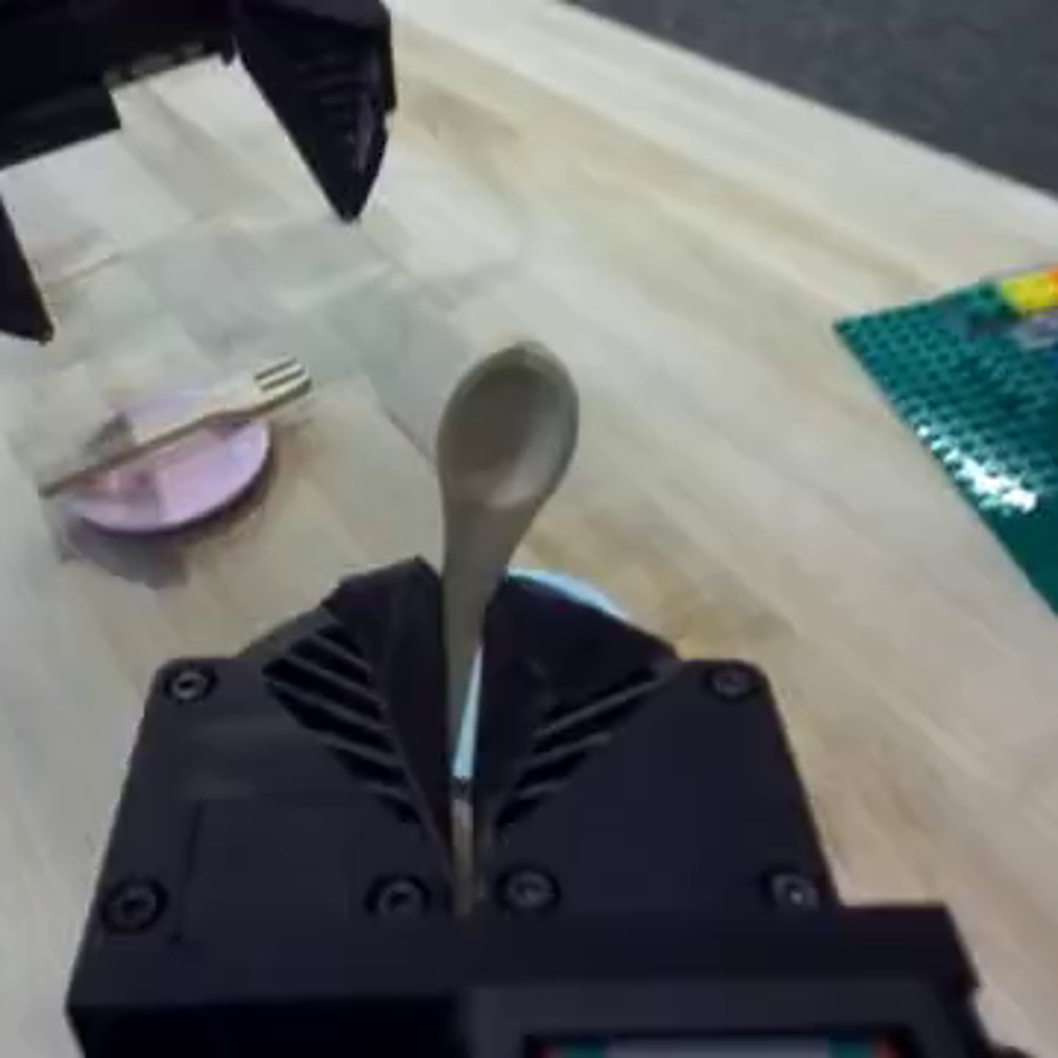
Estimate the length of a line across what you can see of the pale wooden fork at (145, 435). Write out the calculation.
Real size ≈ 11.2 cm
Edge pixels: (40, 476), (305, 374)
Size in pixels = √((305 - 40)² + (476 - 374)²) = 284 px
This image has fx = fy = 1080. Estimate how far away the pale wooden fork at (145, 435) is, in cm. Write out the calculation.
Distance from the camera = focal length × real size / size in pixels = 1080 × 11.2 / 284 = 42.6 cm
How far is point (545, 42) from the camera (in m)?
0.692
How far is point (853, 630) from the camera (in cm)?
33.1
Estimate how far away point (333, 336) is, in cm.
48.0
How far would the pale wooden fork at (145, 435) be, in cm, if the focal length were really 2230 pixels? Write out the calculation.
Distance from the camera = focal length × real size / size in pixels = 2230 × 11.2 / 284 = 87.9 cm
